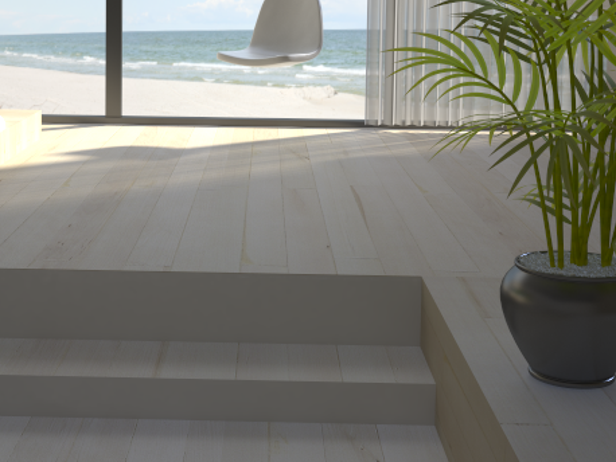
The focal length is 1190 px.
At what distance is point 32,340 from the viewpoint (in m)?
2.90

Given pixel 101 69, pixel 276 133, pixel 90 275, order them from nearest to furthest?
pixel 90 275 → pixel 276 133 → pixel 101 69

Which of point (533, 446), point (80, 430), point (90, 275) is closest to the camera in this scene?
point (533, 446)

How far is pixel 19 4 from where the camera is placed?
15.3 meters

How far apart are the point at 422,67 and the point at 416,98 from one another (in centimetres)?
16

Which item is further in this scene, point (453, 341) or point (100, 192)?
point (100, 192)

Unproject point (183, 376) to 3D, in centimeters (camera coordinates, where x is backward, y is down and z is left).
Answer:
(-268, 32, 28)

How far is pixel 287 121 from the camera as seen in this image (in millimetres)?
5823

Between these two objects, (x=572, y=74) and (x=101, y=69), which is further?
(x=101, y=69)

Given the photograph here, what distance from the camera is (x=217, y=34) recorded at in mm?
15859

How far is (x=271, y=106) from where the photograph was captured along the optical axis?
52.8ft

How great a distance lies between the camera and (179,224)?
136 inches

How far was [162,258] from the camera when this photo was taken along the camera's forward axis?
304 cm

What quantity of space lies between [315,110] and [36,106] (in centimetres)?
374

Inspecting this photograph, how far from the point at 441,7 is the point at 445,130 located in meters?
0.60

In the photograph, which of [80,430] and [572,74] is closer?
[572,74]

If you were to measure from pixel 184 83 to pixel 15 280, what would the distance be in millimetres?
13277

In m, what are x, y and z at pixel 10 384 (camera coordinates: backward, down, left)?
(-2.66, 0.34, 0.66)

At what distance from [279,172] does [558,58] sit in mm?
2118

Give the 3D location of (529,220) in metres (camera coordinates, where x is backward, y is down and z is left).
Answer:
(-3.64, -0.03, -0.66)

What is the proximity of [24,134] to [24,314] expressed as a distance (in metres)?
2.15

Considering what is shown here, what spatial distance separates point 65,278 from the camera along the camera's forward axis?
2.89 meters

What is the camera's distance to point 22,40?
50.5ft
